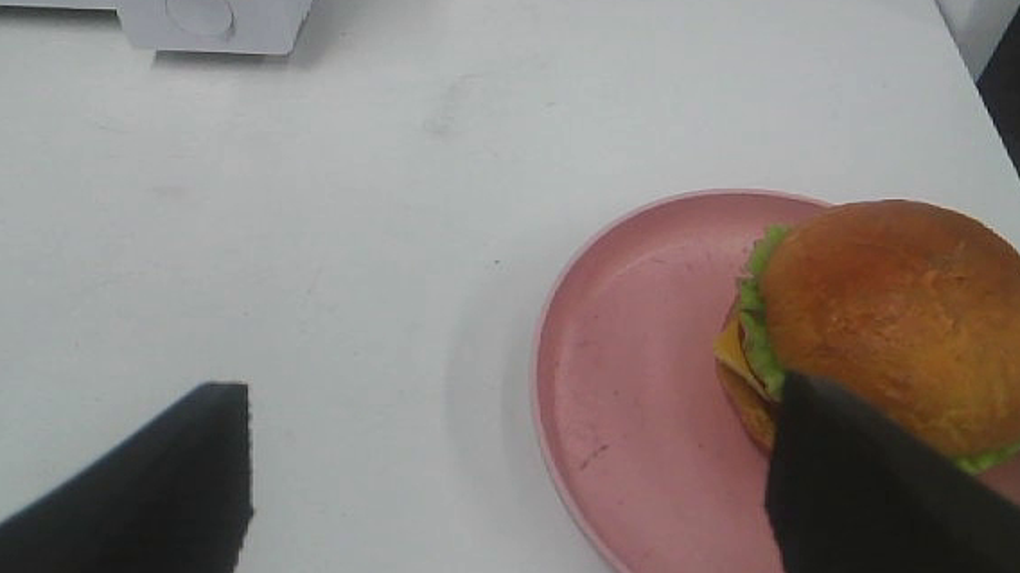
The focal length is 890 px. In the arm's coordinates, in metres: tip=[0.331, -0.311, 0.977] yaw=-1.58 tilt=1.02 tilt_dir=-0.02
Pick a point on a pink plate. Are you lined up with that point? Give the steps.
Pink plate: pixel (629, 428)
Where the gripper would land if it went straight down: below the picture
Error right in the picture: about 0.060 m
Error up in the picture: about 0.112 m
Picture right, in the arm's axes = (cos(yaw), sin(yaw)) = (cos(-1.58), sin(-1.58)) = (-0.009, -1.000)
Picture up, in the arm's axes = (-sin(yaw), cos(yaw)) = (1.000, -0.009)
Move = error right * picture right + error up * picture up = 0.060 * (-0.009, -1.000) + 0.112 * (1.000, -0.009) = (0.111, -0.061) m
New position = tip + move = (0.331, -0.311) + (0.111, -0.061) = (0.442, -0.372) m
Distance to move = sqrt(0.111^2 + (-0.061)^2) = 0.127 m
Lined up (within 0.02 m)? 0.127 >= 0.02, so no
